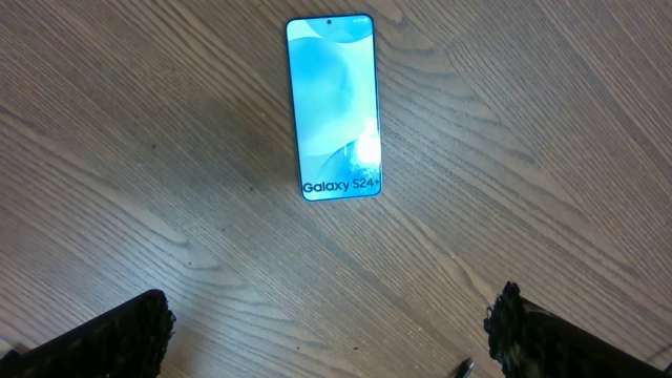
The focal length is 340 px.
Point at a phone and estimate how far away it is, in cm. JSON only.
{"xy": [330, 41], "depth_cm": 28.4}
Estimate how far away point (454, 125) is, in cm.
31.7
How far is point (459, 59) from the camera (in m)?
0.303
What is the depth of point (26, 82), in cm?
28.3
